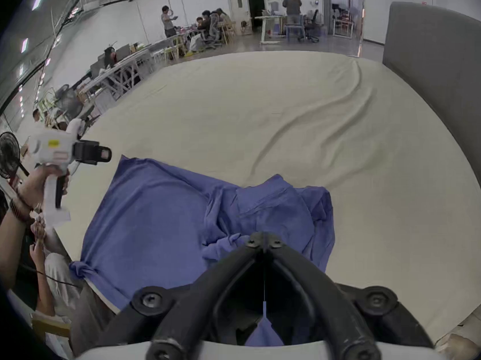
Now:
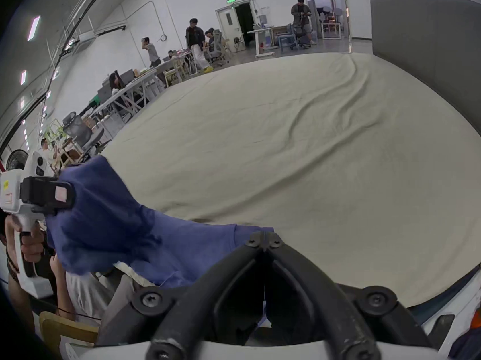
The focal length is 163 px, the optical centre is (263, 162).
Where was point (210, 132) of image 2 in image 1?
[174, 144]
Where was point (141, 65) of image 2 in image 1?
[143, 39]
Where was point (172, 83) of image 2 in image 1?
[171, 60]
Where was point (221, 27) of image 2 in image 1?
[230, 8]
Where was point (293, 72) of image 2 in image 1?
[287, 73]
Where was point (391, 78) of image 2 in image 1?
[399, 98]
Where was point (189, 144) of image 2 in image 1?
[151, 154]
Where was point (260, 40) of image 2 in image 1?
[268, 27]
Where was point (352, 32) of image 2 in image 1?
[364, 33]
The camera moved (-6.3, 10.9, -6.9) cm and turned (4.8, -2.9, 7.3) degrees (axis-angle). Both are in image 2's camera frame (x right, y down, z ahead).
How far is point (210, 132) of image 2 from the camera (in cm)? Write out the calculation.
Same point in image 1: (174, 144)
Lens distortion: too large to triangulate
Depth ≈ 49.9 cm
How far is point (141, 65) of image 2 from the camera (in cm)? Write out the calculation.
Same point in image 1: (143, 39)
Lens distortion: too large to triangulate
Depth ≈ 572.5 cm
